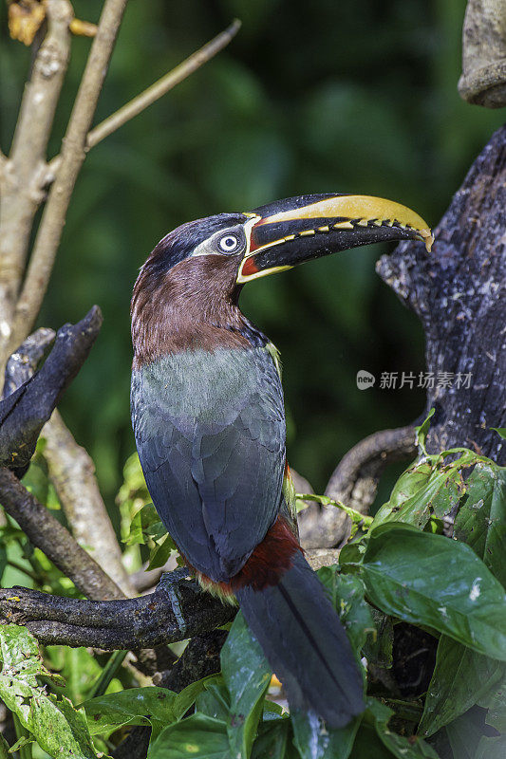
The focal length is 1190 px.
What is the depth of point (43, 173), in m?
0.96
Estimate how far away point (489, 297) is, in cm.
78.3
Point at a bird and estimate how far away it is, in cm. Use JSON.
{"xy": [245, 425], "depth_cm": 68.5}
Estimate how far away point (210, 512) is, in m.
0.66
